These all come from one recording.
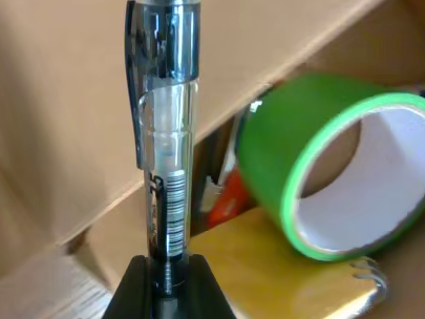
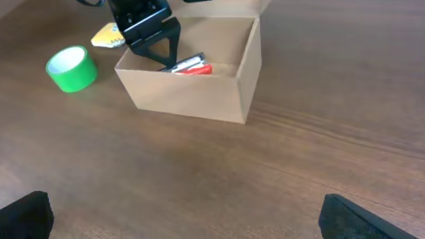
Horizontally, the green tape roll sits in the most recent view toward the left.
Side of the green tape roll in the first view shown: right.
